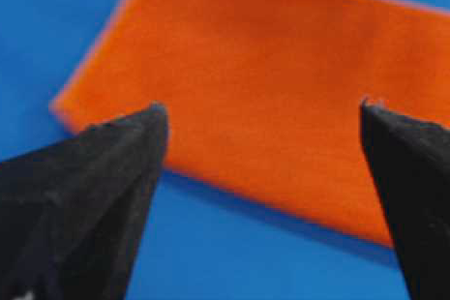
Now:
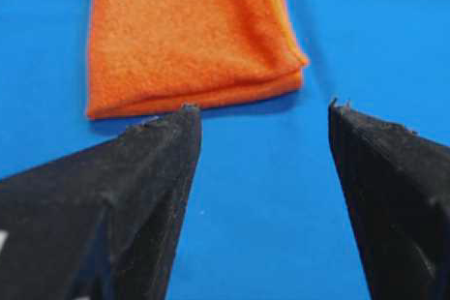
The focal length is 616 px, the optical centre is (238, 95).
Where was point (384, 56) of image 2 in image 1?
out of view
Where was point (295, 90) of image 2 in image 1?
out of view
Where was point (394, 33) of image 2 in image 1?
out of view
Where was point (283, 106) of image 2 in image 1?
out of view
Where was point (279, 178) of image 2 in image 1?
out of view
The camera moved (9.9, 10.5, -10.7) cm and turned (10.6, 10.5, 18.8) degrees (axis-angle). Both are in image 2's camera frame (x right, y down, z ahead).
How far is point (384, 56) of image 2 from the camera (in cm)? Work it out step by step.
In image 1: out of view, so can't triangulate
Depth ≈ 41.2 cm
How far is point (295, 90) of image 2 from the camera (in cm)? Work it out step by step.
In image 1: out of view, so can't triangulate
Depth ≈ 39.5 cm
